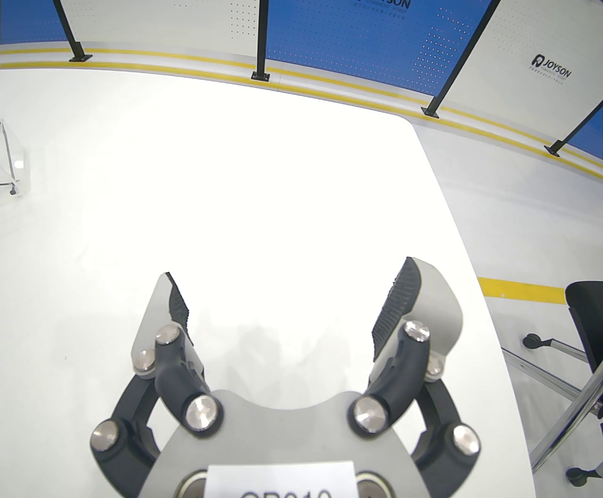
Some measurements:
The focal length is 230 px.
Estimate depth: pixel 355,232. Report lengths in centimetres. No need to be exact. Roughly 25 cm from the viewpoint.
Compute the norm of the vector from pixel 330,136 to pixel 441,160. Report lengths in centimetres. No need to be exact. Looks like 144 cm.
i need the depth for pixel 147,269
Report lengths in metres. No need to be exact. It's 0.20 m away.
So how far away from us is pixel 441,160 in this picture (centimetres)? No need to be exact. Looks like 143 cm.
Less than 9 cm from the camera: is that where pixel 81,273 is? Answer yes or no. No
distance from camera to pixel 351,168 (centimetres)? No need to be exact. Approximately 31 cm.
